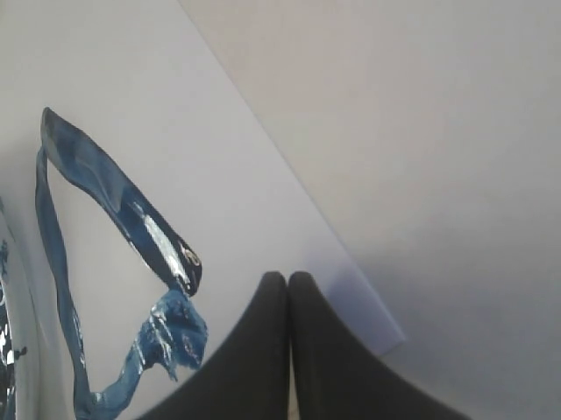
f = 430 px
- please estimate depth for the triangle near (131, 210)
- 19.2 cm
- Report the point-to-point distance between the paper near (219, 166) and the triangle near (131, 210).
- 5.9 cm
- Along the viewing direction, how far away is the paper near (219, 166)?
- 15.8 cm
- What's the distance to the spot at (67, 360) from the camera position?
- 25.1 cm
- is the spot at (145, 79) nearer to camera compared to the spot at (407, 157)
- No
- I need to know if the spot at (433, 164) is closer than 16 cm to the camera.
- Yes
- From the camera, how far is the spot at (122, 241)?
- 20.4 cm
